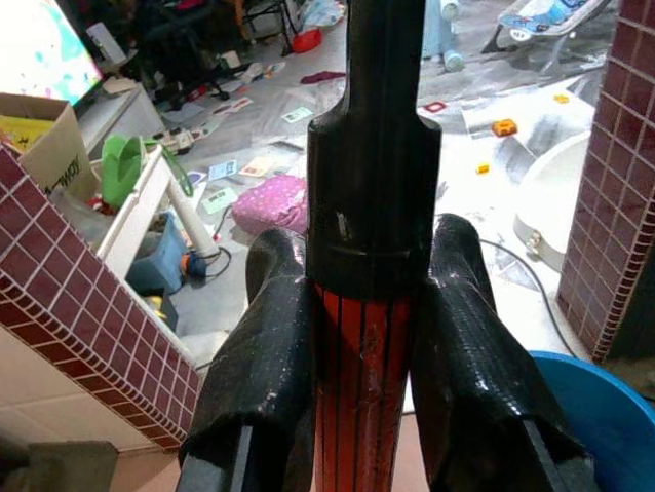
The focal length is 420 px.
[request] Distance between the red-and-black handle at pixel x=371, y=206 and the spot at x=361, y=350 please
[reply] about 2.9 centimeters
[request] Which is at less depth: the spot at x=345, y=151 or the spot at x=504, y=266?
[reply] the spot at x=345, y=151
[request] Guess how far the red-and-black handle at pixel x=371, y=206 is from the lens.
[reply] about 6.6 centimeters
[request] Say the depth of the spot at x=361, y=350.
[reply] about 7.8 centimeters
